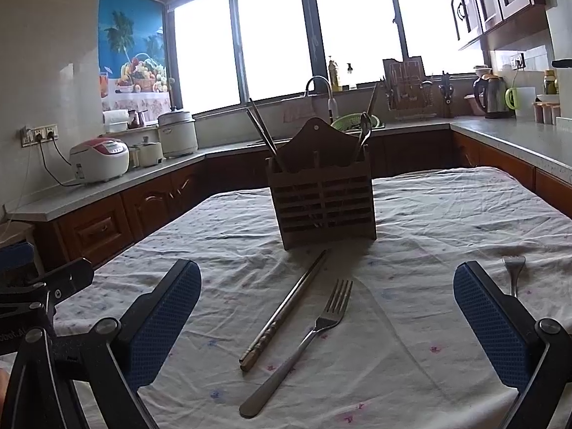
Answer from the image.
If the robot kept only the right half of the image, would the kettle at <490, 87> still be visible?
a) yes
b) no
a
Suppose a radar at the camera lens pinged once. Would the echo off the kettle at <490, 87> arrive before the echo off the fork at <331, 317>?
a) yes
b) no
b
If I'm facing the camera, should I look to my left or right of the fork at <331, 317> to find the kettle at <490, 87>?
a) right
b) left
b
